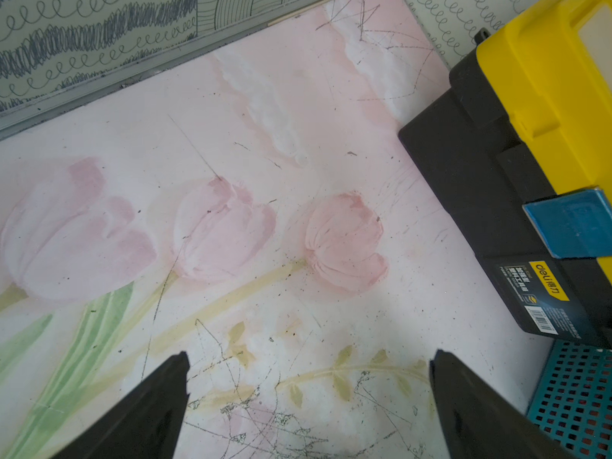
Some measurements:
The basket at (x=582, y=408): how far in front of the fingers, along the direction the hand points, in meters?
0.113m
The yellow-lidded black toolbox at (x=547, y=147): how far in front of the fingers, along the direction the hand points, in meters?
0.163m
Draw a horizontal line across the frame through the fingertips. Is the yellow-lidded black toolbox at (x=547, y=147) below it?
nope
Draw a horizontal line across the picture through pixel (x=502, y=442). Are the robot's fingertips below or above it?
above
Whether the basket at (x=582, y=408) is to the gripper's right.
yep
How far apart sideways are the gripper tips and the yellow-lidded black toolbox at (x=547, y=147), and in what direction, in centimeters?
right: 20.4cm
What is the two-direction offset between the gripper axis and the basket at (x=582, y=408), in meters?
right: 0.315m, then down: 0.227m
